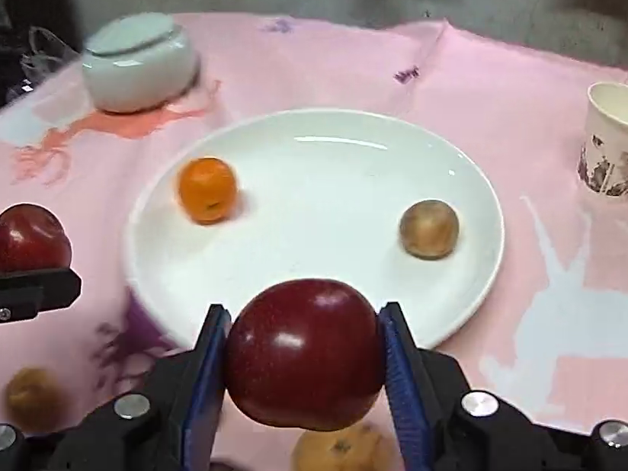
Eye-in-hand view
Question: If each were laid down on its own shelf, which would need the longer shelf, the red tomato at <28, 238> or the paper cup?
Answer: the paper cup

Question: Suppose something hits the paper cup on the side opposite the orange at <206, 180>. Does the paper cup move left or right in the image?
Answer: left

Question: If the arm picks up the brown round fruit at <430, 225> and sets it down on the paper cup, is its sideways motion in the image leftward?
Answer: no

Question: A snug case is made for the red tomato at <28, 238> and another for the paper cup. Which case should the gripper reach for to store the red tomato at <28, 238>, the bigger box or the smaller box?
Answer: the smaller box

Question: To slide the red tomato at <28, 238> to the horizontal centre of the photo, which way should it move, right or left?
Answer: right

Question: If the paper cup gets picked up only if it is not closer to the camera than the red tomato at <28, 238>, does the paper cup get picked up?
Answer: yes

